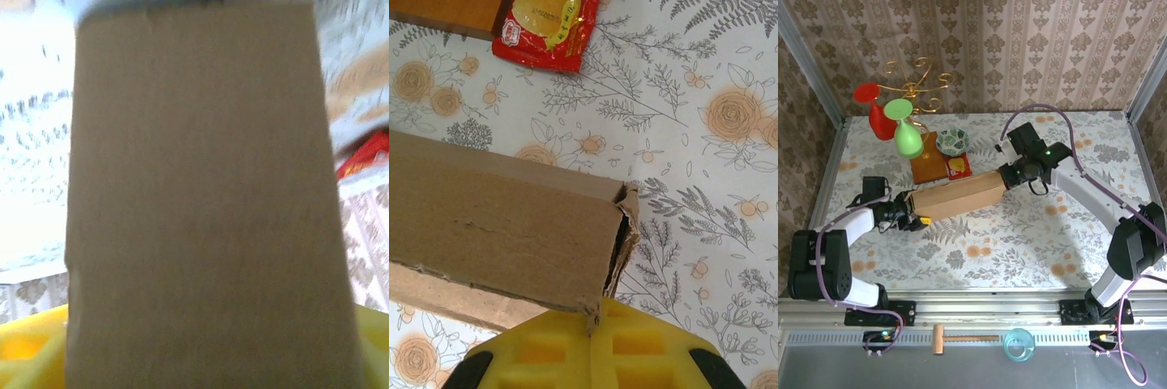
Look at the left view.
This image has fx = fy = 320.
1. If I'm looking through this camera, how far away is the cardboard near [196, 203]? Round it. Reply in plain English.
Depth: 0.06 m.
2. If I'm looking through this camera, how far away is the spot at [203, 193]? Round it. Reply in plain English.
Depth: 0.06 m.
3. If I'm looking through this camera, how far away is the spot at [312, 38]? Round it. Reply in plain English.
Depth: 0.06 m.
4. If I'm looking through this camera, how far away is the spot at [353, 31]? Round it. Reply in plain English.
Depth: 0.10 m.
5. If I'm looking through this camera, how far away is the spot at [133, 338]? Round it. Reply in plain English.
Depth: 0.05 m.
